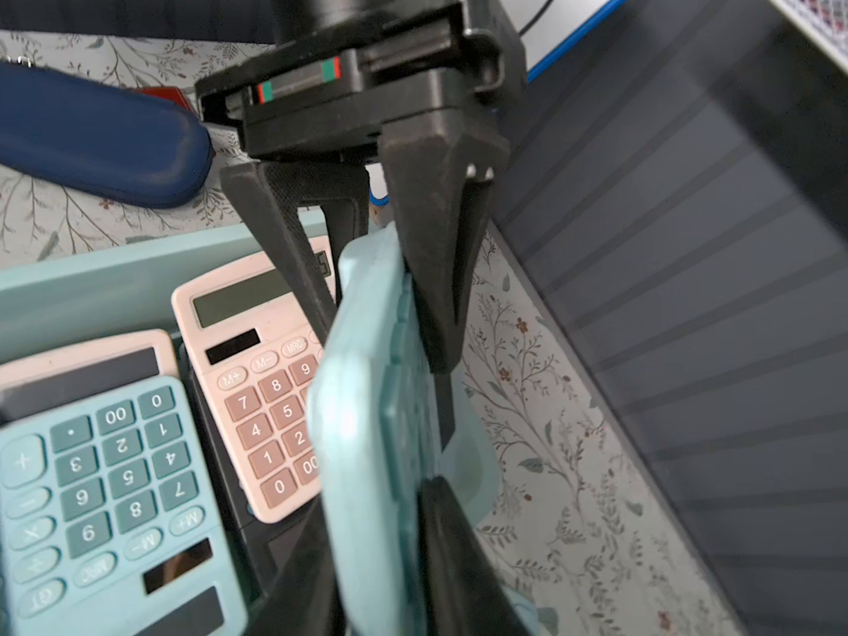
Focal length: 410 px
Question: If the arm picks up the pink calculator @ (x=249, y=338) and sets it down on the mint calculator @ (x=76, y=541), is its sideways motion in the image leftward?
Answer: yes

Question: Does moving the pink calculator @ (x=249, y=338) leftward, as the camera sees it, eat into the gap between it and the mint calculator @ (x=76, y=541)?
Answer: yes

